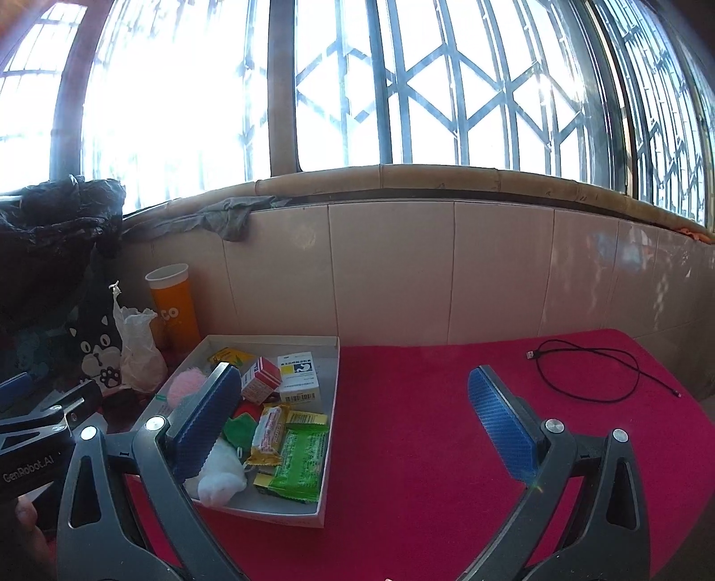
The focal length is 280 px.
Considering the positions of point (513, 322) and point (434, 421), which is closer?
point (434, 421)

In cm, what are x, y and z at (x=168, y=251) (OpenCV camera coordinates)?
(-37.8, -8.3, 46.5)

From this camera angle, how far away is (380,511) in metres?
0.20

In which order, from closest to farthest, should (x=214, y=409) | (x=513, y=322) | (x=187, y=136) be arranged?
1. (x=214, y=409)
2. (x=513, y=322)
3. (x=187, y=136)

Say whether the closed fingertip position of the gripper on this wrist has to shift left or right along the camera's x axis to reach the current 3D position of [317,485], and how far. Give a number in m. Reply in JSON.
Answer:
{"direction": "left", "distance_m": 0.035}

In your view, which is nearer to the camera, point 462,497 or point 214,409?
point 214,409

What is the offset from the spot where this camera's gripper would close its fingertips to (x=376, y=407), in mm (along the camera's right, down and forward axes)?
(29, 118, 219)

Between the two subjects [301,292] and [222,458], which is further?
[301,292]

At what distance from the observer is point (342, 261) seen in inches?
17.51

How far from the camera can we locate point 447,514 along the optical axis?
0.621ft

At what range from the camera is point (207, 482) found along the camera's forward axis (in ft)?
0.57

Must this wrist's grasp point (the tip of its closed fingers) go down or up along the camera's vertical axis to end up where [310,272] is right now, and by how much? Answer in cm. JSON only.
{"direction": "up", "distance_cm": 6.9}

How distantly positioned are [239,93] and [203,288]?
490 mm

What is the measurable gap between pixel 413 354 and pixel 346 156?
0.44 m

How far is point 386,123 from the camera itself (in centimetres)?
49.8

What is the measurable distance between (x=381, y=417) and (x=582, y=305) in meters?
0.47

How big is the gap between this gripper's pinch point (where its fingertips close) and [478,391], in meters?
0.06

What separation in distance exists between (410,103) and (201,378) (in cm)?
69.4

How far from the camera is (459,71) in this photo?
478 mm

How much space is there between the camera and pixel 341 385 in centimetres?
39.7

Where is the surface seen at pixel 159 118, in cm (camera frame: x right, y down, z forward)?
(-56.0, -50.3, 52.6)

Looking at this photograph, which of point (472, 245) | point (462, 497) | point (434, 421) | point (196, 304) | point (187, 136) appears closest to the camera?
point (462, 497)

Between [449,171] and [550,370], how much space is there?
37.5 cm

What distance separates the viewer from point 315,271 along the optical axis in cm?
45.5

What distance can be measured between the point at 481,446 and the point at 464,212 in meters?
0.34

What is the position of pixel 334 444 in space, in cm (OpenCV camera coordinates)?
(-2.4, 18.1, 29.2)

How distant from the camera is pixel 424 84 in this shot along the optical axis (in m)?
0.52
